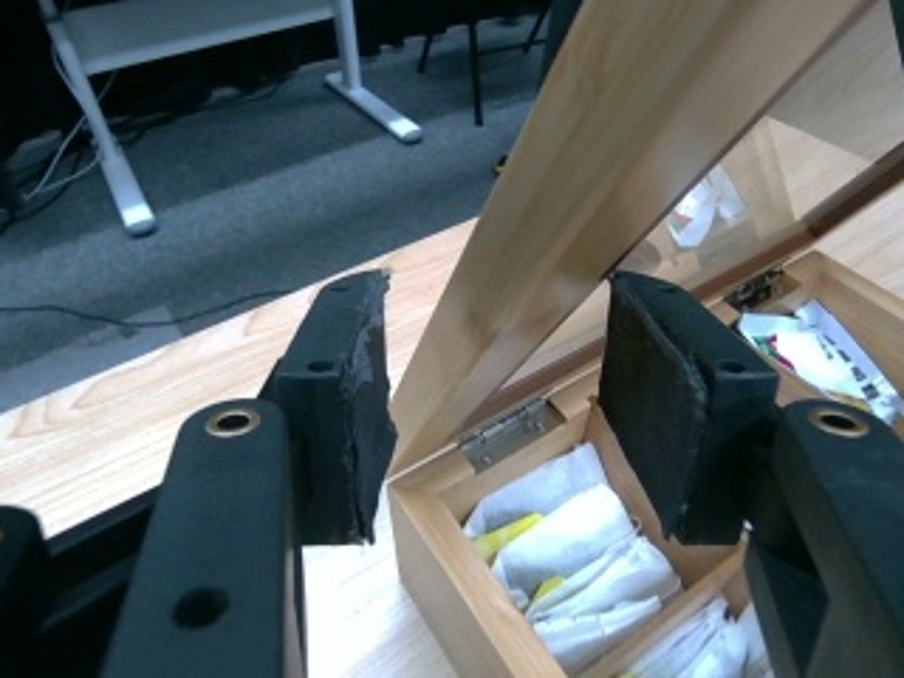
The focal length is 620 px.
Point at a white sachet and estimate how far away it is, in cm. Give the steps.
Location: (586, 526)
Opposite edges: (545, 519), (577, 569)
Size in the image = √((577 − 545)² + (569 − 519)²) = 59 px
Real size ≈ 2.0 cm
Distance from the camera = focal length × real size / size in the image = 620 × 2.0 / 59 = 21.0 cm
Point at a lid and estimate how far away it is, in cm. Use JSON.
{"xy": [673, 72], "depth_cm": 5.5}
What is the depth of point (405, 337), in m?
0.349
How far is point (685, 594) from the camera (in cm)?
18.0
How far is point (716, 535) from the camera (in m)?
0.085
